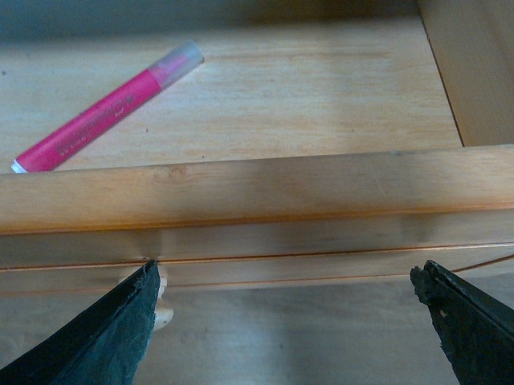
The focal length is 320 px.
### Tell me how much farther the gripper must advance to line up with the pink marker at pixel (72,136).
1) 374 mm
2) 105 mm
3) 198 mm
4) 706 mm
2

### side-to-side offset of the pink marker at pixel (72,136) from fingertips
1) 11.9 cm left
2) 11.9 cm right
1

